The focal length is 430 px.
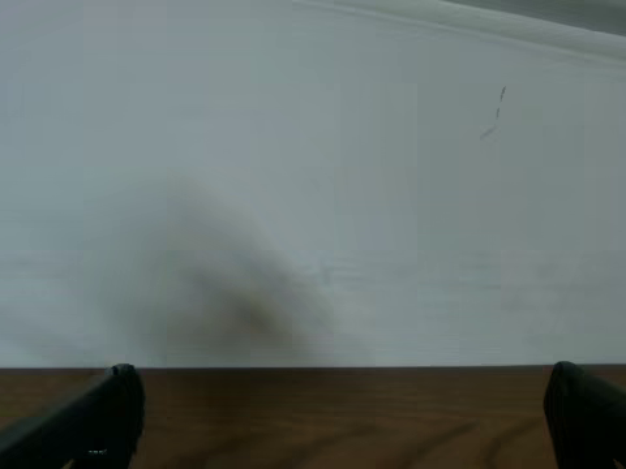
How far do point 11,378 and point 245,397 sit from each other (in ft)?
0.71

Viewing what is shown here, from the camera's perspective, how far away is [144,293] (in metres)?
0.35

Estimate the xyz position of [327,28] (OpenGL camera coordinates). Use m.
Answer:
(0.009, 0.118, -0.240)

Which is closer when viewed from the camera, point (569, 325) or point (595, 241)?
point (595, 241)

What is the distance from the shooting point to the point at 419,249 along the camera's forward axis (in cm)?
34.6

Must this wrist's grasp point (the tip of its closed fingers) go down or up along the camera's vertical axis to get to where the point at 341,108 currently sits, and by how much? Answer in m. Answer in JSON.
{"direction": "up", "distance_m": 0.114}

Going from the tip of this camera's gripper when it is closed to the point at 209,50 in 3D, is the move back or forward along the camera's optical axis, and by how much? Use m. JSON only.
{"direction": "forward", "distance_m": 0.147}

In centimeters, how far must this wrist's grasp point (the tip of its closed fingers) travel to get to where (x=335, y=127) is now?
21.1

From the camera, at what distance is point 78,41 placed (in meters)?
0.24

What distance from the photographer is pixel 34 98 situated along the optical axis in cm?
25.2

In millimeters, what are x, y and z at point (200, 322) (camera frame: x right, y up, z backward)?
(-100, -79, -384)

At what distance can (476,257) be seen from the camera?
0.36 metres

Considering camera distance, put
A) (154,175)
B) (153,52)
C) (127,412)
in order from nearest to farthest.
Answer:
(127,412), (153,52), (154,175)

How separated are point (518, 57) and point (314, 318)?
0.866 ft

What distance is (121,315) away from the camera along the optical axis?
1.214ft

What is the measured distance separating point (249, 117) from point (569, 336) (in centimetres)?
41.2

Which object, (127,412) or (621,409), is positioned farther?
(127,412)

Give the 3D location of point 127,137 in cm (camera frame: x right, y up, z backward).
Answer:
(-11.5, 6.0, -26.8)

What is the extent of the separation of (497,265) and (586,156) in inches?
4.45

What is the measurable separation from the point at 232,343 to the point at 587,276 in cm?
34.5

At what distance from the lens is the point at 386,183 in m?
0.31

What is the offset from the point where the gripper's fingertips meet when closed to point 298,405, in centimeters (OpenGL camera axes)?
(-1.9, -13.8, -32.9)

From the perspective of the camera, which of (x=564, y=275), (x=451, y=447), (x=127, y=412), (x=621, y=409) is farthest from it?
(x=451, y=447)

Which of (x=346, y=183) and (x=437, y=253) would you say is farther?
(x=437, y=253)

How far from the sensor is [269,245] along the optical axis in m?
0.33

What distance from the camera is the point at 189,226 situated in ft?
1.02

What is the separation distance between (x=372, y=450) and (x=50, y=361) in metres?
0.32
